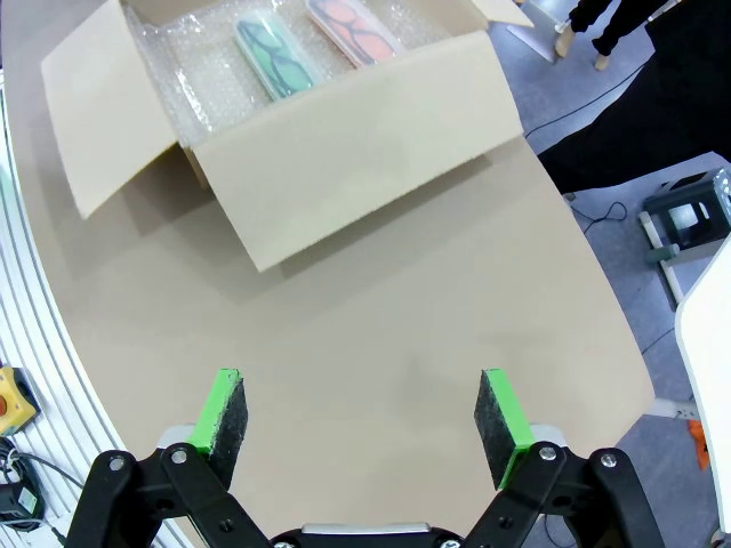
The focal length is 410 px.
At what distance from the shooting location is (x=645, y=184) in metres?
1.59

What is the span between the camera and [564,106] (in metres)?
1.67

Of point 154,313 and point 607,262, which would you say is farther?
point 607,262

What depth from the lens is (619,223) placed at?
1.51 metres

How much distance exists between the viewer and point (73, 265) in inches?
14.80

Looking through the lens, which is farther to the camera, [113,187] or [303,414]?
[303,414]

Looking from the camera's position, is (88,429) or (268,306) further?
(88,429)

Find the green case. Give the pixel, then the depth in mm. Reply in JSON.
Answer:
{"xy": [274, 58], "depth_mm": 412}

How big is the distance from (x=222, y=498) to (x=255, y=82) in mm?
446

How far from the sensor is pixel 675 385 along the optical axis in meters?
1.47

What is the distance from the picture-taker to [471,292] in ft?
1.48

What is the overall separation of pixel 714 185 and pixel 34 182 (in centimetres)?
199.2

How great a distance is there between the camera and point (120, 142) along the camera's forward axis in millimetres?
304

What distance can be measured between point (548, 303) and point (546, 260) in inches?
2.05

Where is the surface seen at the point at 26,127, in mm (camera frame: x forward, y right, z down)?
(385, -449, -205)

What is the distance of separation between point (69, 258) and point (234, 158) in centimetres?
24.1

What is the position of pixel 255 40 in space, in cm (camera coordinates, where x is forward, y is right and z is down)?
(41.4, -12.9, -28.2)

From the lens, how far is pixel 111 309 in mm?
378
